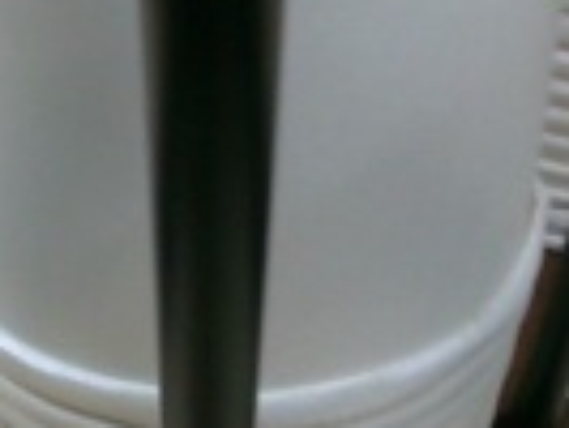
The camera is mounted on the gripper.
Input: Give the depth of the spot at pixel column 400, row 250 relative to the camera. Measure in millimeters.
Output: 83 mm
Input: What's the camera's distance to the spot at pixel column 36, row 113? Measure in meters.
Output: 0.071 m
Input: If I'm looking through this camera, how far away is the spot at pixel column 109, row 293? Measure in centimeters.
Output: 8.2 cm
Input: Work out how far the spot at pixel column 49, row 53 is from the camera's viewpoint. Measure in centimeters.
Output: 7.0 cm
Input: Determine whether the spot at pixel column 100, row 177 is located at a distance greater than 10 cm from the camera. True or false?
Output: false
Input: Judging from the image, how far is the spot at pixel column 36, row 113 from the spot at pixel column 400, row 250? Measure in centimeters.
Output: 3.3 cm
